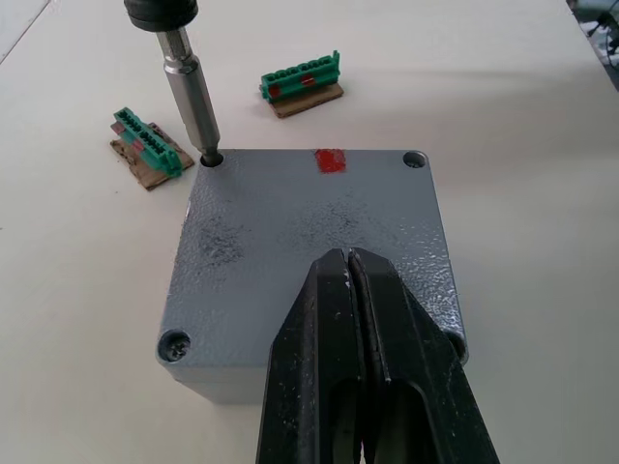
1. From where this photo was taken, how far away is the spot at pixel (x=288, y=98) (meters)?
~0.200 m.
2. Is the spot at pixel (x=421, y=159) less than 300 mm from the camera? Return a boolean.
True
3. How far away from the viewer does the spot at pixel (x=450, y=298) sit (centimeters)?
~9.5 cm.
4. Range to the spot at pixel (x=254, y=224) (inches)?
~4.1 in.
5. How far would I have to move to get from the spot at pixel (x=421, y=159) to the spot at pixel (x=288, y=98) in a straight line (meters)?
~0.105 m.
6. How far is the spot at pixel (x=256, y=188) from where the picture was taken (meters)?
~0.110 m.
